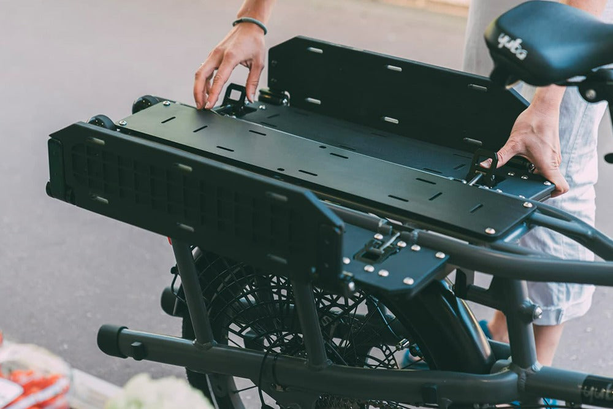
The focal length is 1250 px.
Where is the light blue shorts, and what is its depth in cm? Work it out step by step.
Position in the image: (569, 202)
Opposite edges: (556, 324), (575, 88)
Apparent size = sqrt((575 - 556)^2 + (324 - 88)^2) = 237 px
Real size ≈ 45.5 cm
Depth = focal length * real size / apparent size = 1250 * 45.5 / 237 = 240.0 cm
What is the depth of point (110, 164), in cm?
187.9
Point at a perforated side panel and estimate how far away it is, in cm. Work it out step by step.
Position in the image: (195, 200)
Opposite edges: (55, 136), (339, 256)
Apparent size = sqrt((339 - 55)^2 + (256 - 136)^2) = 308 px
Real size ≈ 44.6 cm
Depth = focal length * real size / apparent size = 1250 * 44.6 / 308 = 181.0 cm
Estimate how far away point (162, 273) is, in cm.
309.1
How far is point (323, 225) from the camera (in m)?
1.675
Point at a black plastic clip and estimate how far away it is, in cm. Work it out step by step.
Position in the image: (482, 170)
Opposite edges: (479, 183), (487, 150)
Apparent size = sqrt((487 - 479)^2 + (183 - 150)^2) = 34 px
Real size ≈ 5.4 cm
Depth = focal length * real size / apparent size = 1250 * 5.4 / 34 = 198.5 cm
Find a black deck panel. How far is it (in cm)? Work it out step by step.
Position in the image: (335, 171)
Opposite edges: (126, 119), (521, 220)
Apparent size = sqrt((521 - 126)^2 + (220 - 119)^2) = 408 px
Real size ≈ 64.0 cm
Depth = focal length * real size / apparent size = 1250 * 64.0 / 408 = 196.1 cm
